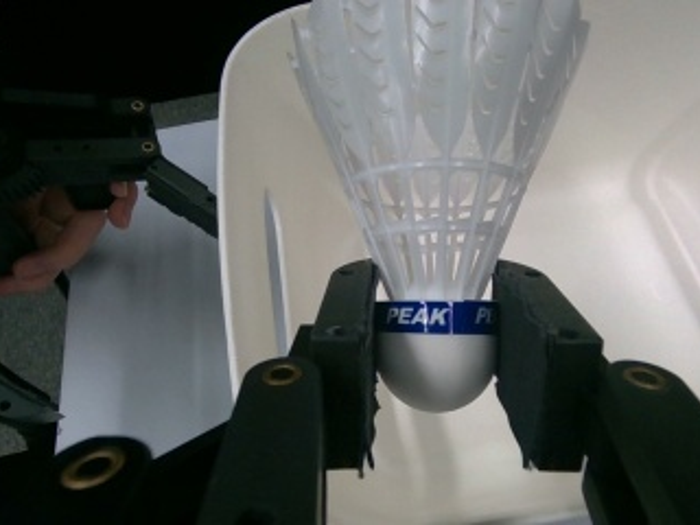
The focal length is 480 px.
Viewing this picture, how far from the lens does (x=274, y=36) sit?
182 millimetres

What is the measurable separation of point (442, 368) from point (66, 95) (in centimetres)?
19.5

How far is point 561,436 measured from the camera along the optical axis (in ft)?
0.233

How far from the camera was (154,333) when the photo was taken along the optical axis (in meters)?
0.284

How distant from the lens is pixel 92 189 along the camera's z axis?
8.77 inches

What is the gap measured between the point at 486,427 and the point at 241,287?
0.168 metres

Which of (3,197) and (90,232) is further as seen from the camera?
(90,232)

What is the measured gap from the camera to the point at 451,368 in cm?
8.4

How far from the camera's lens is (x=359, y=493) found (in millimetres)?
232

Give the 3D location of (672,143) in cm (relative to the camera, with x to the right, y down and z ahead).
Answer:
(20.0, -7.4, 27.8)

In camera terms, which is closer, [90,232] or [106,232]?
[90,232]

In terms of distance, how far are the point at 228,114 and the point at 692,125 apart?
0.882 ft

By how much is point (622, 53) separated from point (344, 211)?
16.7 centimetres

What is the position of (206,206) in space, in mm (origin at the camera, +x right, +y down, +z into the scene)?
(-60, -24, 208)

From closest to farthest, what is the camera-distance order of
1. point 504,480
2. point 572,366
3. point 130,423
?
point 572,366 → point 504,480 → point 130,423

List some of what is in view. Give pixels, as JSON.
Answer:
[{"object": "white plastic shuttlecock", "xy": [438, 197]}]

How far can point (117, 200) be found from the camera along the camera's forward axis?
0.765 feet

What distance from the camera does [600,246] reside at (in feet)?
0.913
